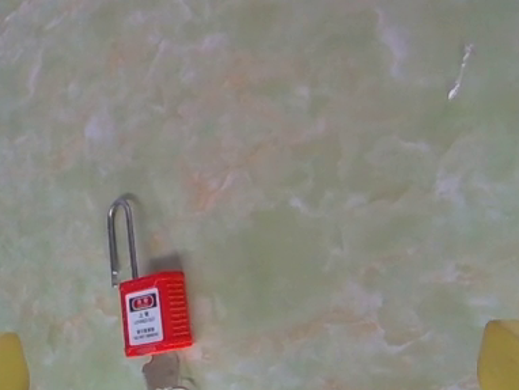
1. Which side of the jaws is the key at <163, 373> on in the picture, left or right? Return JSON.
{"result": "left"}
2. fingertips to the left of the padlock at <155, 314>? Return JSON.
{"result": false}
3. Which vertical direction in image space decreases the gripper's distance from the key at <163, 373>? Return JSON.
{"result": "down"}
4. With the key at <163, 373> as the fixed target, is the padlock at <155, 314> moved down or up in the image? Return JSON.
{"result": "down"}
